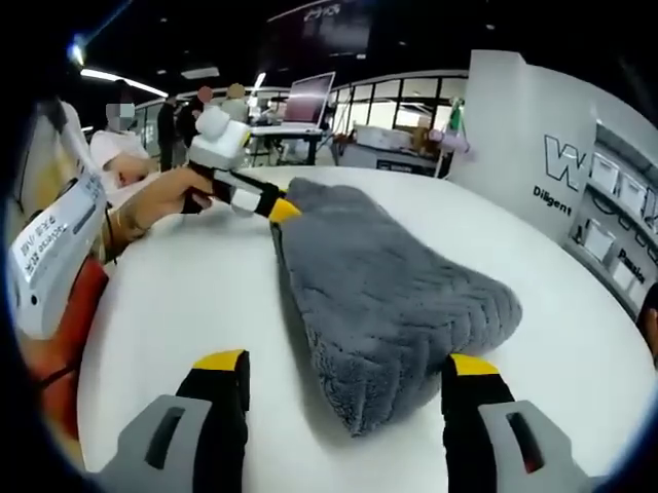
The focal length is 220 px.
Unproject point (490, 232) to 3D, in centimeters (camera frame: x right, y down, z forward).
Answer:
(35.7, -5.7, 42.9)

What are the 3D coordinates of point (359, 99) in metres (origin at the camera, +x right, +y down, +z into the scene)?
(0.471, -4.153, 4.633)

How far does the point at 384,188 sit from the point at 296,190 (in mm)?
326

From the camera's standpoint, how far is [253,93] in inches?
177.93

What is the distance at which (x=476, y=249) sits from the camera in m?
0.335

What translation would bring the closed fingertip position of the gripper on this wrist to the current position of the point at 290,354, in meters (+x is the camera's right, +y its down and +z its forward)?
(-0.047, 0.014, 0.011)

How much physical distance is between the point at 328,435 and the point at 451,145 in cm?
247.0

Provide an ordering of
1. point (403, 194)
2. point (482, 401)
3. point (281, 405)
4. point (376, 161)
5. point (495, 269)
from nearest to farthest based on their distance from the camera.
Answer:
point (482, 401) → point (281, 405) → point (495, 269) → point (403, 194) → point (376, 161)

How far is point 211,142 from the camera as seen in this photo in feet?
0.643

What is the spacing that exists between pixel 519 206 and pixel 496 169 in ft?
1.691

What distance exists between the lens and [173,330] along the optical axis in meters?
0.129

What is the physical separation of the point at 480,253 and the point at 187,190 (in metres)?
0.459

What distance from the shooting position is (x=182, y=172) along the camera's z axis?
197 mm

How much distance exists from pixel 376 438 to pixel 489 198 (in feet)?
9.162

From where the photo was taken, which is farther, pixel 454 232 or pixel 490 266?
pixel 454 232

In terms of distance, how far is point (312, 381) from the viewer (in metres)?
0.124

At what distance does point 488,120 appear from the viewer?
5.766ft

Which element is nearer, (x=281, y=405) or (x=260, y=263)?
(x=281, y=405)

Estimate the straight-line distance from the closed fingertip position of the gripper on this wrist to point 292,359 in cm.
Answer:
4.9

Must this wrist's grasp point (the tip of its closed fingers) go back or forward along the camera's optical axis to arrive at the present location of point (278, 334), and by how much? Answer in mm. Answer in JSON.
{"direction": "forward", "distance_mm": 24}

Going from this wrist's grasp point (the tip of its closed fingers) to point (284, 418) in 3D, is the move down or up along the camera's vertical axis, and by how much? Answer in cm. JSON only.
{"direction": "down", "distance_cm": 4.1}

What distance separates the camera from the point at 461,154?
222.6cm

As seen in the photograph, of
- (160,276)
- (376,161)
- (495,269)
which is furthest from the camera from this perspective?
(376,161)

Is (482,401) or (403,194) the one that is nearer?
(482,401)

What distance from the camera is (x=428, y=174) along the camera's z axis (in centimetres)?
246.9

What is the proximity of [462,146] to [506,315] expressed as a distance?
245.1cm

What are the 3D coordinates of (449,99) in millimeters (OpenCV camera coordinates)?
(1828, -2659, 2615)
